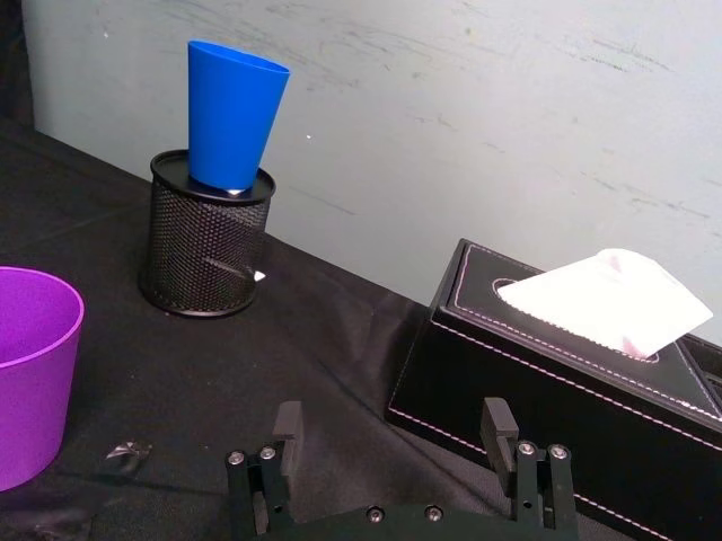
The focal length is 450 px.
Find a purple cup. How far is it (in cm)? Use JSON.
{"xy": [41, 309], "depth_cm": 19.8}
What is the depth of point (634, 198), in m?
0.573
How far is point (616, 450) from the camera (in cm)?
25.6
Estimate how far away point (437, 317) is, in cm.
25.6
